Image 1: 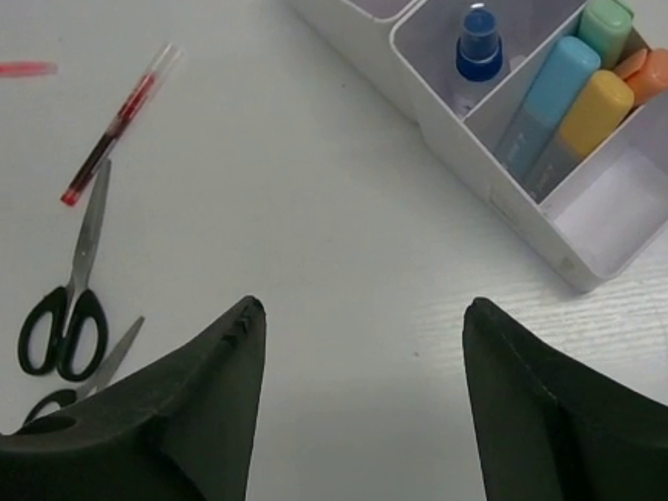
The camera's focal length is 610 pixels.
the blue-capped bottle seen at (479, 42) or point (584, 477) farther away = The blue-capped bottle seen at (479, 42)
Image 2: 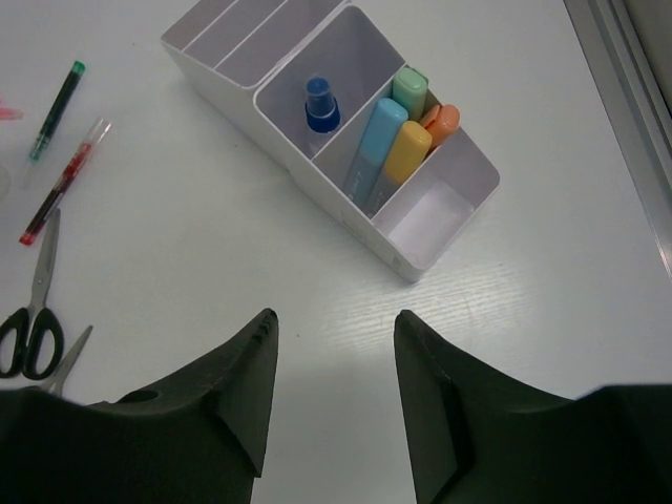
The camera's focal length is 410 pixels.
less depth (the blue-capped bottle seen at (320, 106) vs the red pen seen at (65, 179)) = The blue-capped bottle
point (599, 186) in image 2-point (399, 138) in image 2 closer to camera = Point (399, 138) in image 2
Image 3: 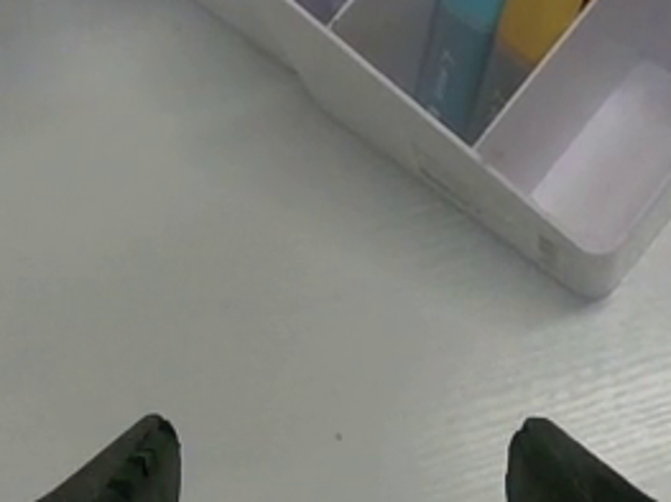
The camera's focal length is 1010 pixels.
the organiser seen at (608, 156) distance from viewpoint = 14.6 in
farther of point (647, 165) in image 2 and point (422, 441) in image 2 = Point (647, 165) in image 2
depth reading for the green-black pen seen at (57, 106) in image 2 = 16.1 in
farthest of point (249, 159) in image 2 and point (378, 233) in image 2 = Point (249, 159) in image 2
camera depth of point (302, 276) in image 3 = 15.3 in
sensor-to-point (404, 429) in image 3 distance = 14.4 in
